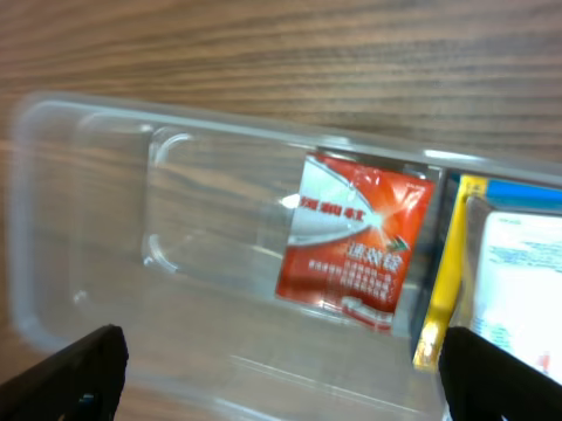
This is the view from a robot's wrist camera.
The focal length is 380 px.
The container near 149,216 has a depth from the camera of 28.1 centimetres.
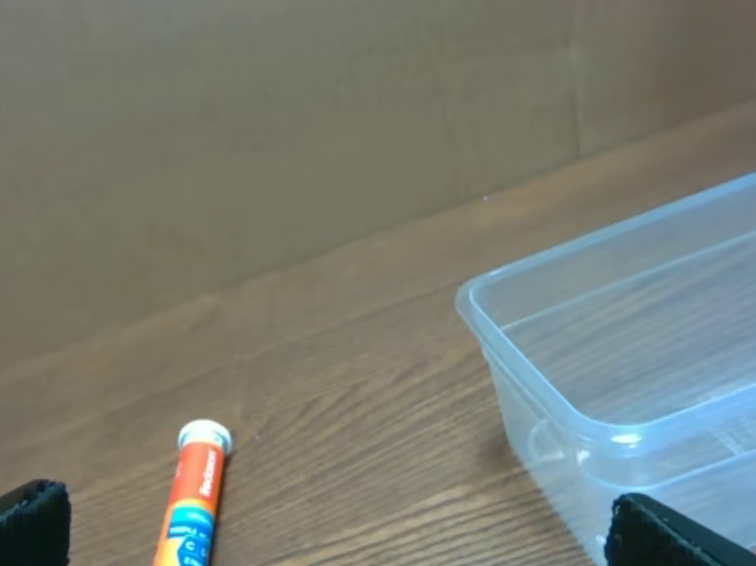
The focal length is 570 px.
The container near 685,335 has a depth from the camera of 35.0 centimetres.
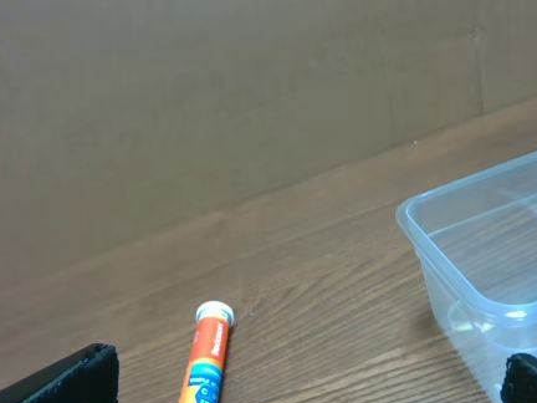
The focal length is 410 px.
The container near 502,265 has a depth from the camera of 34.3 centimetres.
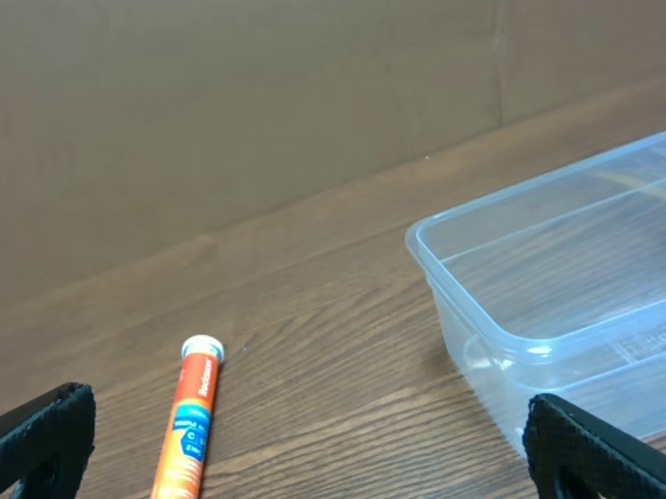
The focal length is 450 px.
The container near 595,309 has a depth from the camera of 31.3 centimetres.
